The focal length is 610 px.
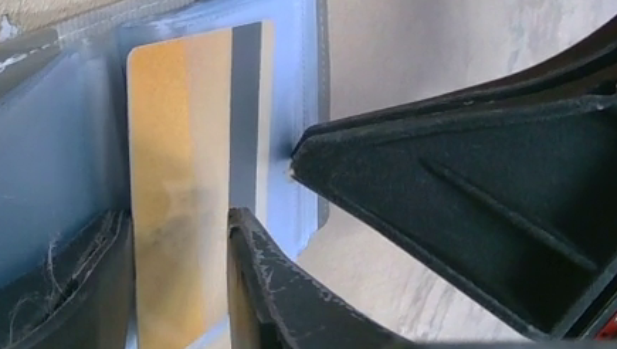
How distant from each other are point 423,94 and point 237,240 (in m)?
0.20

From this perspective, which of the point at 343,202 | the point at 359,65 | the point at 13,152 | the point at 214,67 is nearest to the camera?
the point at 13,152

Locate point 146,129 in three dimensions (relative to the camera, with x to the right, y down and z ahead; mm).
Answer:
(-38, -10, 141)

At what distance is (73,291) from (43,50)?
58mm

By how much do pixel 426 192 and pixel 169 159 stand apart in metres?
0.07

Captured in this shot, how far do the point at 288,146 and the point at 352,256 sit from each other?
0.309 feet

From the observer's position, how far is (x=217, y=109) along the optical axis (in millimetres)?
159

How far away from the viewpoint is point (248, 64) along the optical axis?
6.57 inches

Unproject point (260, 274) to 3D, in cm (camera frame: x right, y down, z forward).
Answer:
(-0.8, 1.6, 10.0)

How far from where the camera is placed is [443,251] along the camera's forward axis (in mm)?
174

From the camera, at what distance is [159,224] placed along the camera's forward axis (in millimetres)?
153

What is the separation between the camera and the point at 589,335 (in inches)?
6.41

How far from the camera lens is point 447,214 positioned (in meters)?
0.17

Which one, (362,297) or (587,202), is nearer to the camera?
(587,202)

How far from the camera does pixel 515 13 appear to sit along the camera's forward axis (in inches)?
15.30

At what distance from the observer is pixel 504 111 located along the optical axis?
161 millimetres

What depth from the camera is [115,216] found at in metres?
0.13

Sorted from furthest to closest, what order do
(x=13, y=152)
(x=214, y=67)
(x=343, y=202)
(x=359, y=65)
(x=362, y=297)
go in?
(x=362, y=297) > (x=359, y=65) > (x=343, y=202) > (x=214, y=67) > (x=13, y=152)

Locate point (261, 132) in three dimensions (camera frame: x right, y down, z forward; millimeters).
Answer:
(-14, -12, 179)

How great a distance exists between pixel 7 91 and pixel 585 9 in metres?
0.53

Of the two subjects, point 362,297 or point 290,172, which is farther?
point 362,297

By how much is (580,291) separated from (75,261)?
0.12 m
